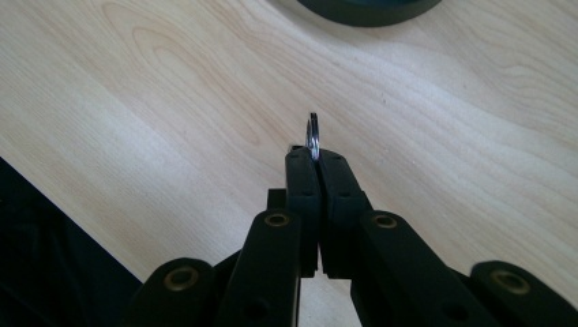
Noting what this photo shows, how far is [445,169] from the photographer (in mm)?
206

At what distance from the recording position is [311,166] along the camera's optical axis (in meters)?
0.096

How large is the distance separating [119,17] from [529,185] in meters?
0.316

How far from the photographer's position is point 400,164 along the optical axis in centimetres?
20.7

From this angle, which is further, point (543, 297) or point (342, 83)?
point (342, 83)

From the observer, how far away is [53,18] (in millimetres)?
219

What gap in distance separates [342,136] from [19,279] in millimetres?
294

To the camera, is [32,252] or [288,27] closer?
[288,27]

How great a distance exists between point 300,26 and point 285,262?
191 millimetres

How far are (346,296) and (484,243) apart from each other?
103mm

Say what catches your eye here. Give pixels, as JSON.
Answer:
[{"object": "thin metal ring", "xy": [312, 134]}]

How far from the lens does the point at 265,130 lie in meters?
0.212

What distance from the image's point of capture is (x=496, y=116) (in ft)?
0.668

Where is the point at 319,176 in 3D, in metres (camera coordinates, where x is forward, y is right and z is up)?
(0.095, 0.010, -0.004)

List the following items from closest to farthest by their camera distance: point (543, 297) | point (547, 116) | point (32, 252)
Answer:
point (543, 297) → point (547, 116) → point (32, 252)

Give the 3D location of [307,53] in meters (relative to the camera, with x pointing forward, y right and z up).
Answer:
(0.210, 0.013, 0.078)

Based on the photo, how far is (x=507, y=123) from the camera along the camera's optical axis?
203 mm

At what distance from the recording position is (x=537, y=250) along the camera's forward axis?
203 millimetres
